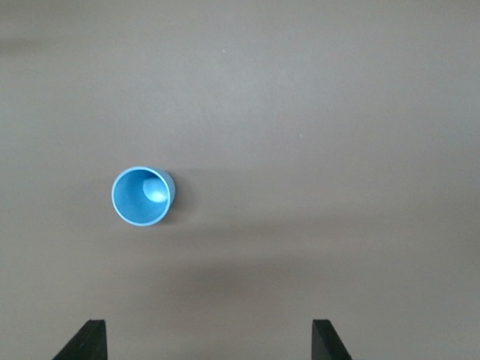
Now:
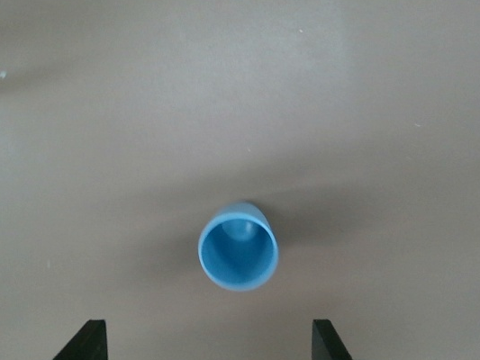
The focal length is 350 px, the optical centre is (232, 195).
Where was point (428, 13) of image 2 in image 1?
[315, 56]
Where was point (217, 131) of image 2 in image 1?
[151, 113]
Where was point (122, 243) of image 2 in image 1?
[61, 189]
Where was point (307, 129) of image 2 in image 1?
[219, 124]
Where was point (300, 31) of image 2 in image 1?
[223, 51]
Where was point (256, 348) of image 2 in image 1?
[155, 295]
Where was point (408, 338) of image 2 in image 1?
[277, 305]
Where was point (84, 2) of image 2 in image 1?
out of view
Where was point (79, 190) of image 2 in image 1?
[35, 140]
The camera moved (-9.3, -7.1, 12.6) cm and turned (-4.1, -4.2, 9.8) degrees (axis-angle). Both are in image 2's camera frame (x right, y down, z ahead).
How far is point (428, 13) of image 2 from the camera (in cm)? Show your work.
In image 1: (315, 56)
Lens distortion: small
With the camera's turn undone = (315, 56) rotated by (4.1, 4.2, -9.8) degrees = (317, 8)
Shift in x = 317 - 428 = -111 px
Pixels from centre = 317 - 232 = 85 px
Depth = (focal length * move right - pixels from centre * move ahead) / shift = (350 * (-9.3) - 85 * 12.6) / (-111) = (-3255 - 1071) / (-111) = -4326 / (-111) = 39.0 cm
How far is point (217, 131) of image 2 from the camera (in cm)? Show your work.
In image 1: (151, 113)
Lens distortion: small
With the camera's turn undone = (151, 113) rotated by (4.1, 4.2, -9.8) degrees = (161, 101)
Shift in x = 161 - 217 = -56 px
Pixels from centre = 161 - 232 = -71 px
Depth = (focal length * move right - pixels from centre * move ahead) / shift = (350 * (-9.3) - (-71) * 12.6) / (-56) = (-3255 - (-894.6)) / (-56) = -2360.4 / (-56) = 42.1 cm
